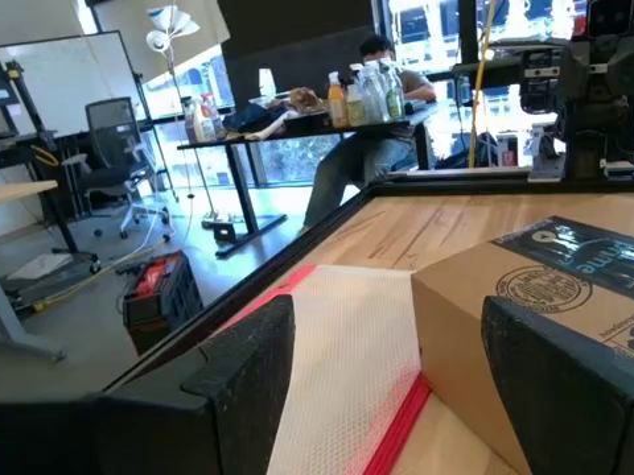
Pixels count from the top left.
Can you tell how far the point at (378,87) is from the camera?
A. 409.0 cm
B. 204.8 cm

B. 204.8 cm

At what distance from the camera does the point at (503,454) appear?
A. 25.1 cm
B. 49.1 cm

A. 25.1 cm

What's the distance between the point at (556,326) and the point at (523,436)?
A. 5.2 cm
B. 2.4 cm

B. 2.4 cm

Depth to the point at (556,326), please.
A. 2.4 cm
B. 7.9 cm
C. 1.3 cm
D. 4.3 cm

B. 7.9 cm

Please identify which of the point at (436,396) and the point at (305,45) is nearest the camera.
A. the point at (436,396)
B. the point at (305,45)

A. the point at (436,396)

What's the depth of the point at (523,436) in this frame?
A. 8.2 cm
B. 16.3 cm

A. 8.2 cm

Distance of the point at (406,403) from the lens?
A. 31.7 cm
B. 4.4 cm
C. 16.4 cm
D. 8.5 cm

A. 31.7 cm

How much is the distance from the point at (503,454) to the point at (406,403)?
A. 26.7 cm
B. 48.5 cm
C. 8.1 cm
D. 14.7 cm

C. 8.1 cm

